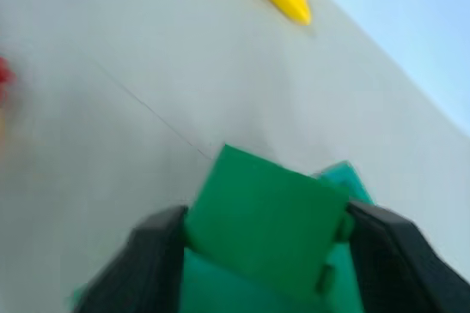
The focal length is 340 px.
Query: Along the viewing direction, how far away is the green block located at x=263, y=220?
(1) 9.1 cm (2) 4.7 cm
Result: 1
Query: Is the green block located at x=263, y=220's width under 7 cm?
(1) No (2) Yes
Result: 2
